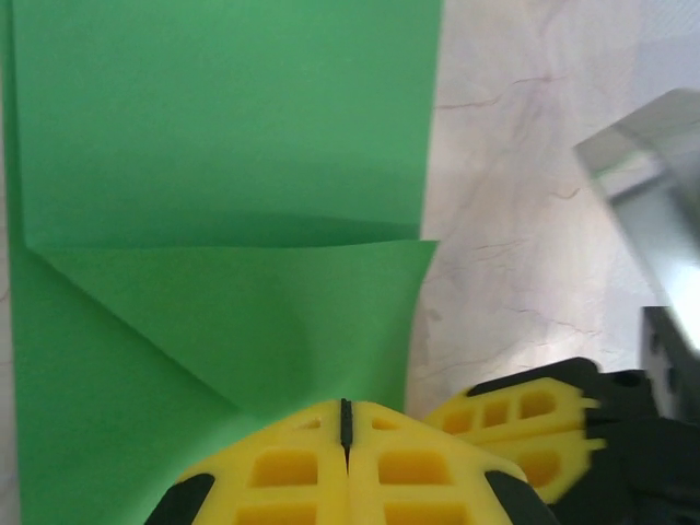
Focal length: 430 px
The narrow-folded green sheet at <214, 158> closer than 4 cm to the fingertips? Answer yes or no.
no
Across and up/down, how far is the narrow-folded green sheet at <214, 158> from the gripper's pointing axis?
2.7 cm to the left, 5.3 cm up
